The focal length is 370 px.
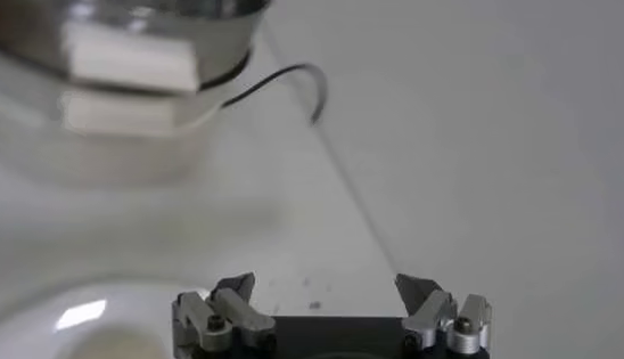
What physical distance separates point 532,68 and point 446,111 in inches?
4.22

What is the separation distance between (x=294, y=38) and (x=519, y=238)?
44.4 centimetres

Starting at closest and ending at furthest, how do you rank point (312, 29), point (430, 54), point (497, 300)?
point (497, 300) → point (430, 54) → point (312, 29)

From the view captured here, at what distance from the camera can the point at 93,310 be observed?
31.4cm

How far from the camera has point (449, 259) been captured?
0.49 meters

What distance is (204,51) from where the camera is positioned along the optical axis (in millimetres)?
311

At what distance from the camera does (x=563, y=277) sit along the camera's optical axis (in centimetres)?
39.6

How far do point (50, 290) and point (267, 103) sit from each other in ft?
1.16

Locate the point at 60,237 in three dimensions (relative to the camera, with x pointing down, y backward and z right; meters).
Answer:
(0.053, -0.337, -0.232)

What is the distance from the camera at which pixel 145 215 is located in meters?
0.38

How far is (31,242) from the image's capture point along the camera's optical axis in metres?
0.33

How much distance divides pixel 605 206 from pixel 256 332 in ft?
1.32

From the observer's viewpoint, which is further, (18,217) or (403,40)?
(403,40)

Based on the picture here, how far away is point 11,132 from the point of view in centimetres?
36.9

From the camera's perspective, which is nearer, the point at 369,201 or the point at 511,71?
the point at 511,71

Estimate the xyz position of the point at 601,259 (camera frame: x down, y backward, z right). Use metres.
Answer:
(0.083, -0.382, 0.300)

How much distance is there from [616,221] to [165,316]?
45.5 cm

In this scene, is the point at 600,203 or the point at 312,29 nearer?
the point at 600,203

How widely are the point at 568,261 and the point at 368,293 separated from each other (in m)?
0.22

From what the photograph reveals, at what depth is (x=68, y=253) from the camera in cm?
33.3

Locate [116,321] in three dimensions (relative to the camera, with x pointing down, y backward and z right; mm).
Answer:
(124, -317, -171)

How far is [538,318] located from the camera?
1.322 ft

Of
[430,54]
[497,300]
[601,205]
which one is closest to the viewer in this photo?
[601,205]
